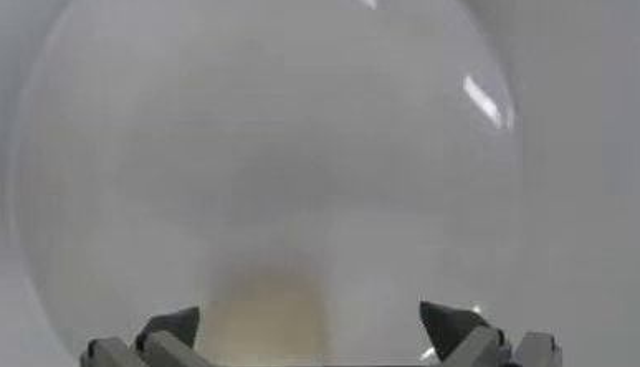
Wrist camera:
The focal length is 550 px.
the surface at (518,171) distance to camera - 38 cm
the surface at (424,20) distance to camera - 35 cm
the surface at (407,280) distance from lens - 37 cm
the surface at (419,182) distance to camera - 37 cm
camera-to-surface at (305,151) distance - 34 cm
